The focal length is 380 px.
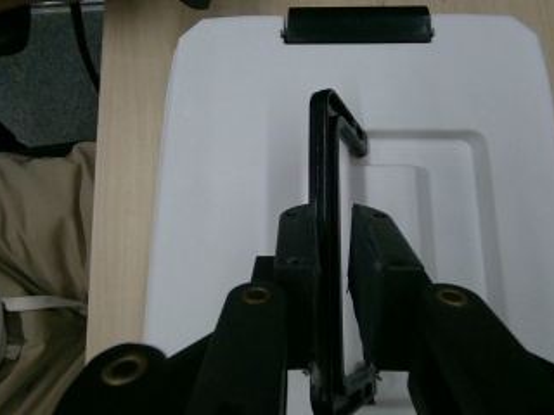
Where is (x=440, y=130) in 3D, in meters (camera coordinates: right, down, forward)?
(0.075, -0.035, 0.168)

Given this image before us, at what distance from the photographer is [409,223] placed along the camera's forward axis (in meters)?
0.162

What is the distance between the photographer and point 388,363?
0.075m

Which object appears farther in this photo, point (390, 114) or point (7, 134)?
point (7, 134)

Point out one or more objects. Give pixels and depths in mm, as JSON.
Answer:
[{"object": "black handle", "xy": [324, 173], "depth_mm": 105}]

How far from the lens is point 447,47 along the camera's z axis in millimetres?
176

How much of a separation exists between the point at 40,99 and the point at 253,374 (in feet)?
4.227

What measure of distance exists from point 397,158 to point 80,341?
0.400m

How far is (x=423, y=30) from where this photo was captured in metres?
0.176

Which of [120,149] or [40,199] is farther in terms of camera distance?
[40,199]

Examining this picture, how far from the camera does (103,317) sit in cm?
29.4

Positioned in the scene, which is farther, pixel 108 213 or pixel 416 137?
pixel 108 213

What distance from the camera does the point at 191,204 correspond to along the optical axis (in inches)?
6.70

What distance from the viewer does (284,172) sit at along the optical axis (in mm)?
169

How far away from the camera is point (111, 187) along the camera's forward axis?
0.319 metres

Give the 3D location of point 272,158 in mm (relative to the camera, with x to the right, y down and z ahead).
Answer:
(-2, -22, 171)

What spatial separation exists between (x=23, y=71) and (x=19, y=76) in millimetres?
18
